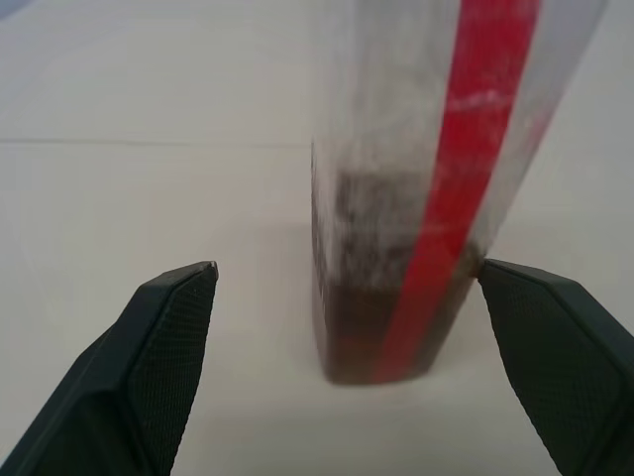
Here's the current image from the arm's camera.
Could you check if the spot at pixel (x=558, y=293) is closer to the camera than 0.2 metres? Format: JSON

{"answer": true}

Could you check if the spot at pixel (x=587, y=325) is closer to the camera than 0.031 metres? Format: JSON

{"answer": false}

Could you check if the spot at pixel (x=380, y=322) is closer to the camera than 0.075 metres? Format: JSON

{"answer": false}

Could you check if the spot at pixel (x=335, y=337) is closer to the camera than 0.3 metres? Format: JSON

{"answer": true}

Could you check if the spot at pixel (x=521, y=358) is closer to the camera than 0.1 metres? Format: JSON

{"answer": true}

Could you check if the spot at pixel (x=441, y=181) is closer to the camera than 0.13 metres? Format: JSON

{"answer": true}

